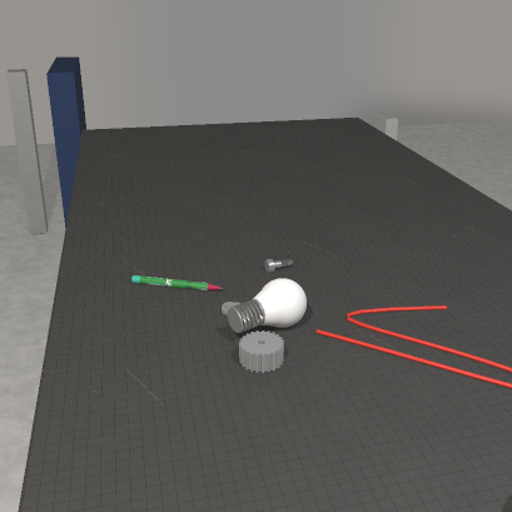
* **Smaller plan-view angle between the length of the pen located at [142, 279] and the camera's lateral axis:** 14°
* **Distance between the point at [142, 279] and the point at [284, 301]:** 0.186 m
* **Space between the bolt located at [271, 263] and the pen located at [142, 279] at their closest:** 0.063 m
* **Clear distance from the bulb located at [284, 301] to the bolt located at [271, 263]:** 0.084 m
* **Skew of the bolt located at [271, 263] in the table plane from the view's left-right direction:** 21°
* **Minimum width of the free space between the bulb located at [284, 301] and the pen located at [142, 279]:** 0.067 m
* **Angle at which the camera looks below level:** 25°
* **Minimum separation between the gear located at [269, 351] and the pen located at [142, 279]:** 0.112 m
